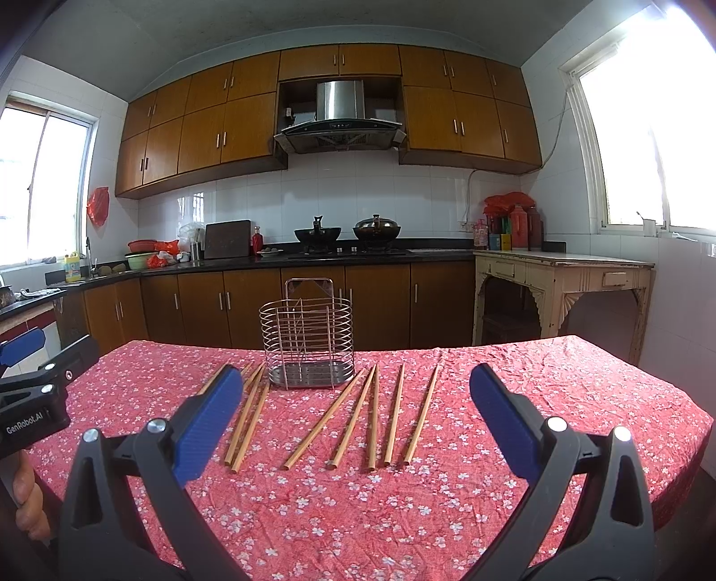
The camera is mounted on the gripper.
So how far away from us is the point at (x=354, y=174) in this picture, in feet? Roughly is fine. 7 ft
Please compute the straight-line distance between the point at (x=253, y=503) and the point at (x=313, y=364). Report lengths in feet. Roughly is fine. 1 ft
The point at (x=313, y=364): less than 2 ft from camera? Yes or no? yes
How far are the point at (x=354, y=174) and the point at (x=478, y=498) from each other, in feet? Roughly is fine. 7 ft
